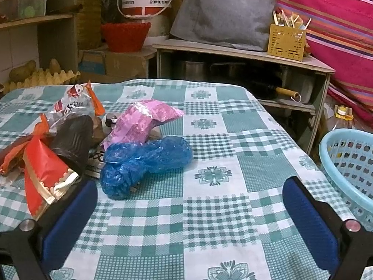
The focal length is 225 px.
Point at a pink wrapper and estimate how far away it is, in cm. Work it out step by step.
Location: (144, 119)
Edge pixels: (128, 107), (147, 136)
Size in pixels = sqrt((147 - 128)**2 + (136 - 107)**2) = 35 px
Physical size ~ 4.7 cm
Depth = focal length * physical size / size in pixels = 225 * 4.7 / 35 = 30.2 cm
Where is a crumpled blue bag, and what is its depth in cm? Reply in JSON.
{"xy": [144, 160], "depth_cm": 25.7}
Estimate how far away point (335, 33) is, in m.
0.996
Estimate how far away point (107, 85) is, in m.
0.556
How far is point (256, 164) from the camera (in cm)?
31.0
